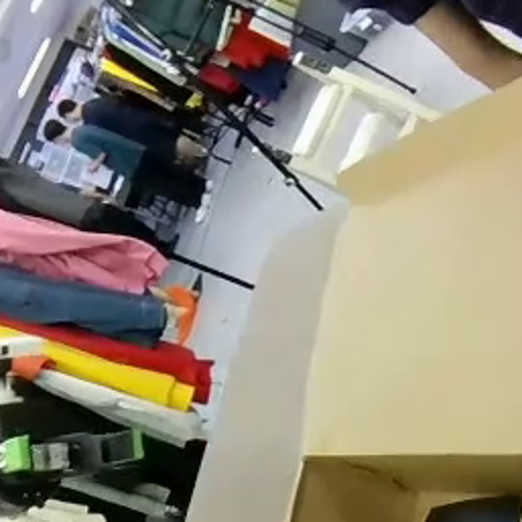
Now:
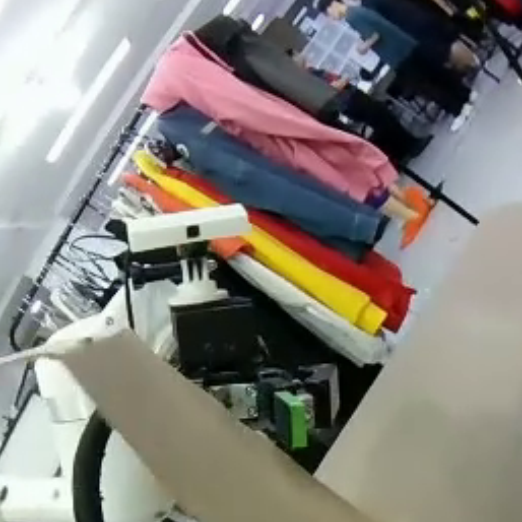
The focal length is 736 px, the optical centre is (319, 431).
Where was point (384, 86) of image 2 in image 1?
[122, 199]
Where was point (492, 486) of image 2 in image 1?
hidden
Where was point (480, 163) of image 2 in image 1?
[231, 246]
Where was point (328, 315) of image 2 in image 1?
[140, 405]
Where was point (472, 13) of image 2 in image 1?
[191, 103]
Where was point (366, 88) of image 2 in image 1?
[108, 202]
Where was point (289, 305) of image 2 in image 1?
[101, 407]
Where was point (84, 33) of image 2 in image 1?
out of view
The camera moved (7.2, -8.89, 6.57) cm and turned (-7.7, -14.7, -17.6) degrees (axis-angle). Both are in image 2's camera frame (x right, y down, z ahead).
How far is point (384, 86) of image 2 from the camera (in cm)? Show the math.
In image 1: (122, 199)
Lens distortion: too large to triangulate
Depth by eye ≈ 584.6 cm
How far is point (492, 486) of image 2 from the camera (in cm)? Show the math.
In image 1: hidden, so can't triangulate
Depth by eye ≈ 50.1 cm
